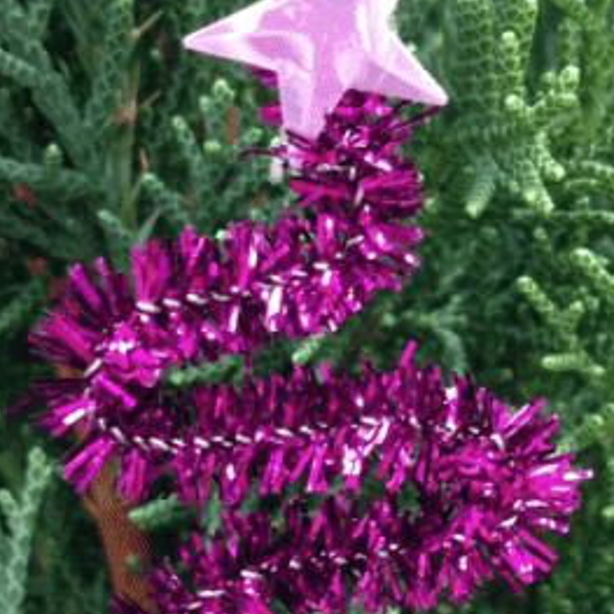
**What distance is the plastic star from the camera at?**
approximately 0.161 meters

